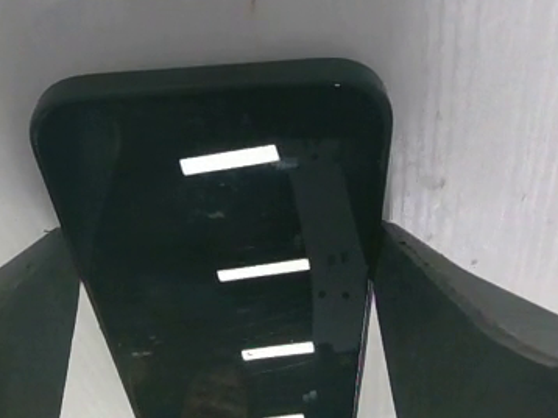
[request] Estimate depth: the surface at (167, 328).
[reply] 16.0 centimetres
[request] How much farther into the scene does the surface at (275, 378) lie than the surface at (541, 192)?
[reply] 3.0 centimetres
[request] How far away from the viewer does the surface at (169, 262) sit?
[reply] 14.3 centimetres
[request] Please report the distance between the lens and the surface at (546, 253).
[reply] 16.3 centimetres
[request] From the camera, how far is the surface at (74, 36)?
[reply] 11.6 centimetres
